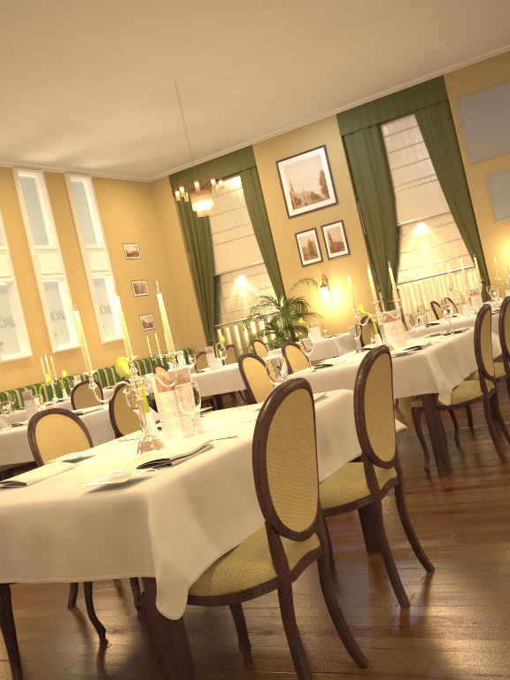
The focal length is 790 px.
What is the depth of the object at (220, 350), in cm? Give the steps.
Opposite edges: (220, 334), (223, 366)
Physical size ~ 37.2 cm
Apparent size = sqrt((223 - 220)**2 + (366 - 334)**2) = 32 px
Distance = focal length * physical size / apparent size = 790 * 37.2 / 32 = 918.4 cm
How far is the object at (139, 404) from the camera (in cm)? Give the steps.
Opposite edges: (117, 359), (147, 452)
Physical size ~ 40.1 cm
Apparent size = sqrt((147 - 117)**2 + (452 - 359)**2) = 98 px
Distance = focal length * physical size / apparent size = 790 * 40.1 / 98 = 323.3 cm
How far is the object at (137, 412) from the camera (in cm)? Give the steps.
Opposite edges: (128, 384), (142, 435)
Physical size ~ 24.1 cm
Apparent size = sqrt((142 - 128)**2 + (435 - 384)**2) = 53 px
Distance = focal length * physical size / apparent size = 790 * 24.1 / 53 = 359.2 cm
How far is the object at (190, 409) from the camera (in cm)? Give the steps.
Opposite edges: (184, 381), (194, 434)
Physical size ~ 19.1 cm
Apparent size = sqrt((194 - 184)**2 + (434 - 381)**2) = 54 px
Distance = focal length * physical size / apparent size = 790 * 19.1 / 54 = 279.4 cm
